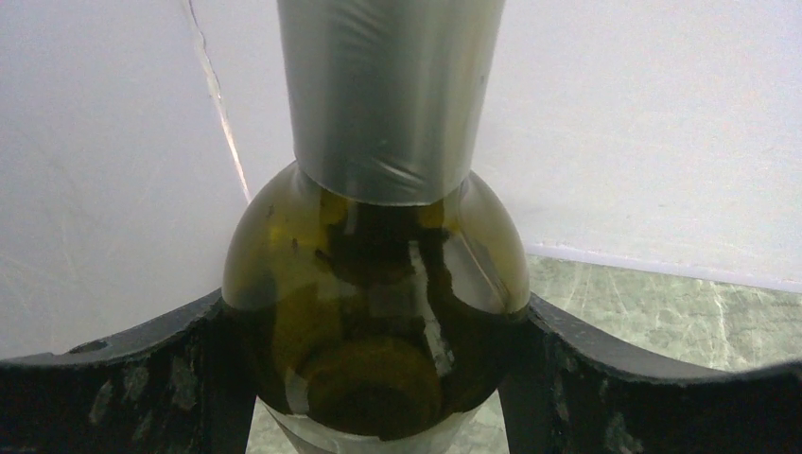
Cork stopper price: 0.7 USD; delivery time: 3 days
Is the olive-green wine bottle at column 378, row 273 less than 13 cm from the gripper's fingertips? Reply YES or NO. YES
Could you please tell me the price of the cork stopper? 0.7 USD
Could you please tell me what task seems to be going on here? Grasping a bottle
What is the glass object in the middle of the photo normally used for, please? Holding wine or another drink
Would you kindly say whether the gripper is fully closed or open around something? The gripper is partly open, with its fingers on either side of the glass object.
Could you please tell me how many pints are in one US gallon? 8 pints
